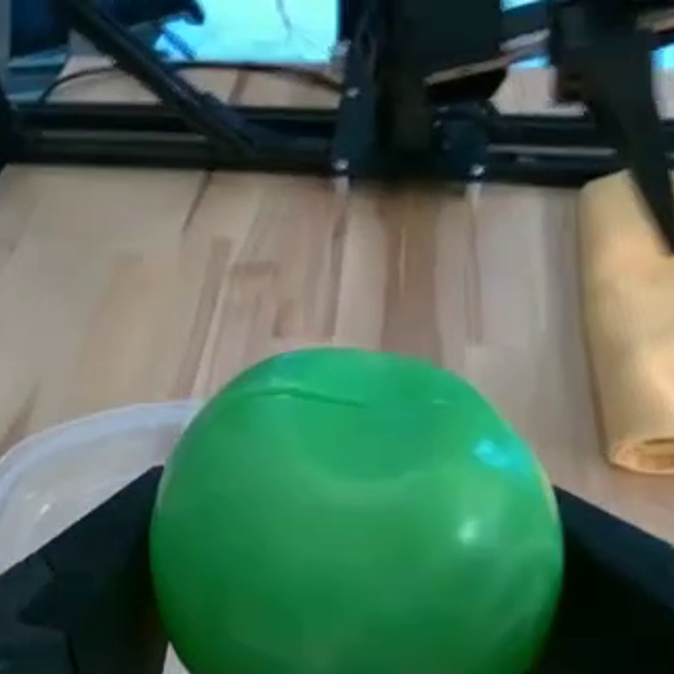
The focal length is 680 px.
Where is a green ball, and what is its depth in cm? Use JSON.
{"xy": [360, 536], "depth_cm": 7.0}
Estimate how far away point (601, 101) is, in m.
0.247
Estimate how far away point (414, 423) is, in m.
0.077
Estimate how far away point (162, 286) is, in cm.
50.4
